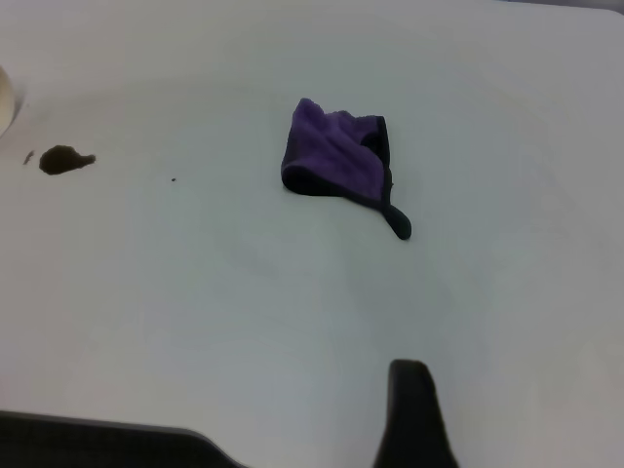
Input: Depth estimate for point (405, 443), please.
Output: Estimated at 9.3 cm.
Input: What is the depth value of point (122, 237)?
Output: The camera is 57.6 cm from point (122, 237).
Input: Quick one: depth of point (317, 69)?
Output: It's roughly 72.1 cm from the lens.
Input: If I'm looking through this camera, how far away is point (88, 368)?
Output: 49.8 cm or so.
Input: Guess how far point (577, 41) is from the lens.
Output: Approximately 75.3 cm.
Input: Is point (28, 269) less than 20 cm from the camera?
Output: No
